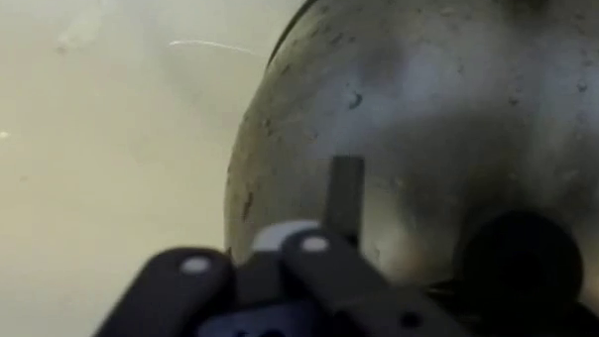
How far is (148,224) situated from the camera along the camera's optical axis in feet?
1.210

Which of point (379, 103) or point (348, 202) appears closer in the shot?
point (348, 202)

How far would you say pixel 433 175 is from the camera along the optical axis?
17.5 cm

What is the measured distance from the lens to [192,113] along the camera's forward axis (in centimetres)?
32.9

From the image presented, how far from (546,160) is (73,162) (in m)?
0.247

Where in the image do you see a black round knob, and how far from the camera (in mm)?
[522,264], 165 mm

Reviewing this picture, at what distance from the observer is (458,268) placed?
170 mm

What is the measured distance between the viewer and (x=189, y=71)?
317mm

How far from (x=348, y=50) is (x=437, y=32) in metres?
0.027

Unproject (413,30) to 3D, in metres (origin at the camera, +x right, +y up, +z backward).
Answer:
(0.032, 0.038, -0.198)

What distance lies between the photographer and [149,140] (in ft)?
1.120

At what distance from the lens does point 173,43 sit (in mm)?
311

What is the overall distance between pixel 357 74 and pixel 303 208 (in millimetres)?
39

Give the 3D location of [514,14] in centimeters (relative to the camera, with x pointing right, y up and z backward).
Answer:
(5.9, 4.3, -19.5)

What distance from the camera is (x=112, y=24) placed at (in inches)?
12.25

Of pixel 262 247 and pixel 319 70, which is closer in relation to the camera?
pixel 262 247

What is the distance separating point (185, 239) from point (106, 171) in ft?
0.167

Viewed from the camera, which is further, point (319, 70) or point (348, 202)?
point (319, 70)
